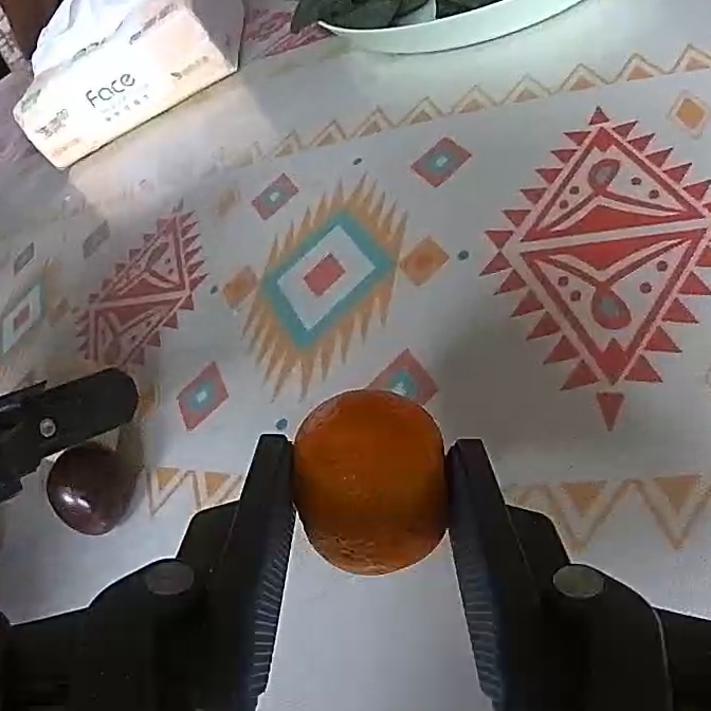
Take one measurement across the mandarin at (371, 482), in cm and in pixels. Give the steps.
Actual size ≈ 3.5 cm
Endpoints: (369, 388), (374, 575)
Apparent size = √((374 - 369)² + (575 - 388)²) = 187 px
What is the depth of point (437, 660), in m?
0.123
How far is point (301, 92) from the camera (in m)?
0.299
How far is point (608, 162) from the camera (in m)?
0.187
